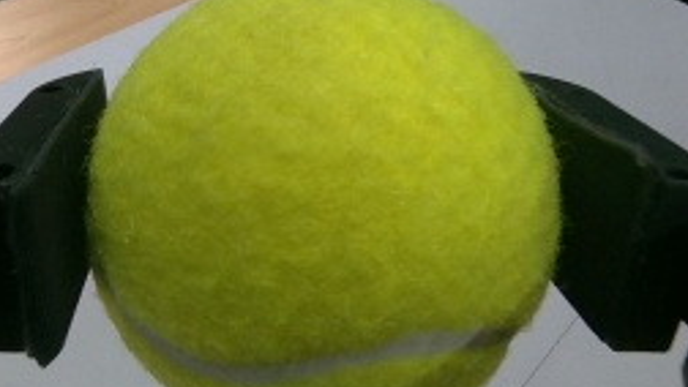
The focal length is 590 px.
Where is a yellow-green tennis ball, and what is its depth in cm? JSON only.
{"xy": [326, 219], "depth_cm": 7.0}
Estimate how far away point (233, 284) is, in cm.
7.3
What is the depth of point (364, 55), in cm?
7.4
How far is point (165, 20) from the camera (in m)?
0.399
